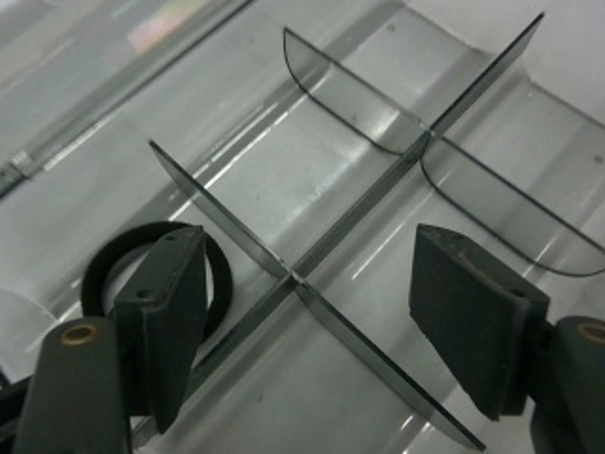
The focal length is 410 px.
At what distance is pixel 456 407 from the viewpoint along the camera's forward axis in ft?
0.391

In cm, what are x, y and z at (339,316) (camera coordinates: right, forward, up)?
(1.0, 12.0, -2.6)

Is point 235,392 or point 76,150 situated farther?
point 76,150

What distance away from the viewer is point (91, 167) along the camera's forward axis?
14.7 cm

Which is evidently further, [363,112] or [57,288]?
[363,112]

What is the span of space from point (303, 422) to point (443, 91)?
12.6 cm

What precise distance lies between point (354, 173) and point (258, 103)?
4.7 cm

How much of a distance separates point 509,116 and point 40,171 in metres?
0.175

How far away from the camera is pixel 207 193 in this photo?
117 mm

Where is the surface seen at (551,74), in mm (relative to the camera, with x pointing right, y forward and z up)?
(94, 161, 58)

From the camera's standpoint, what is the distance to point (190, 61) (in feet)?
0.540

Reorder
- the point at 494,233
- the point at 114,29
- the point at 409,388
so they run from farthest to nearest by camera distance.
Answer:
the point at 114,29, the point at 494,233, the point at 409,388

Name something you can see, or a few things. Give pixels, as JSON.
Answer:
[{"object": "black rubber ring", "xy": [97, 279]}]

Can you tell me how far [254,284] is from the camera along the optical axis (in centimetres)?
13.2

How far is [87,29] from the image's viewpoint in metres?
0.172

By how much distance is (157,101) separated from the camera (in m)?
0.157

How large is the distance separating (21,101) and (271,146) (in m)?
0.106

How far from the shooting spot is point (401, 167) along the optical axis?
0.443 ft
